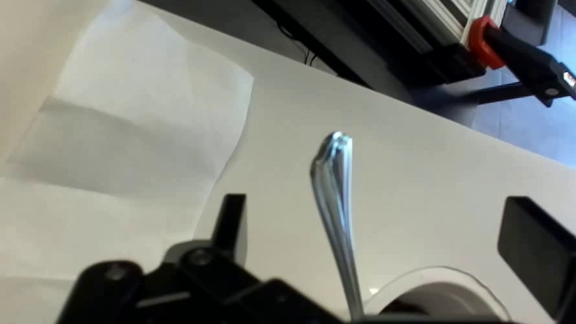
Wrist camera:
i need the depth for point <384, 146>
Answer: Estimated at 0.289 metres.
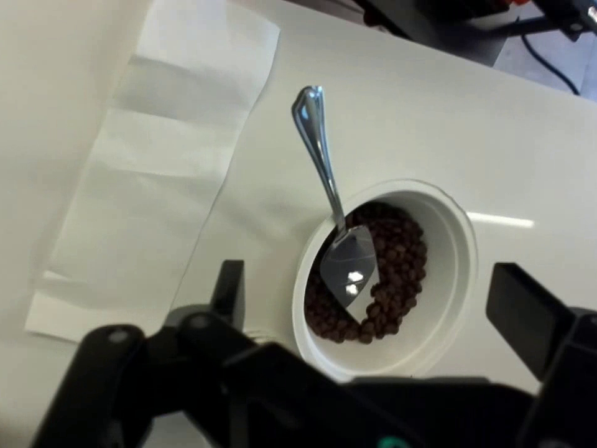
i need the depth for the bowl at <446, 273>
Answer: Estimated at 0.355 metres.
